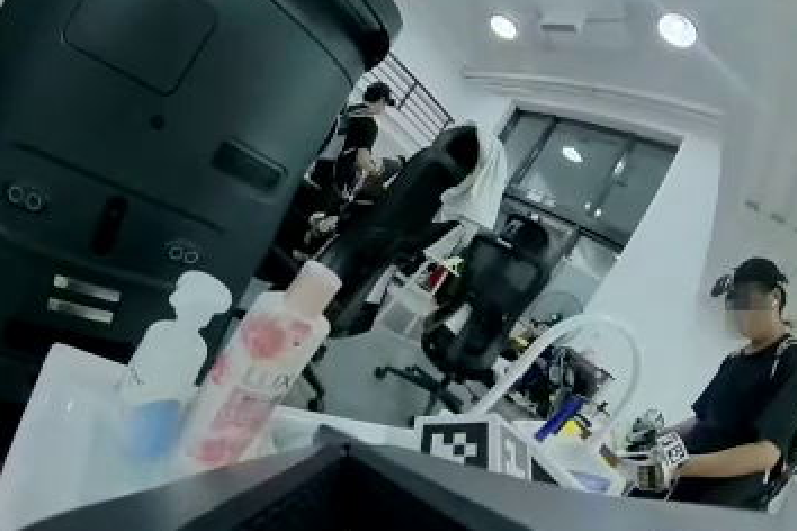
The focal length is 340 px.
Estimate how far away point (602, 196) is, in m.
4.487
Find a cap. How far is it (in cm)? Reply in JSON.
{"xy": [316, 286], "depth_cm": 23.5}
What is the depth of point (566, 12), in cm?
365.2
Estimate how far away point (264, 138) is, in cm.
46.2
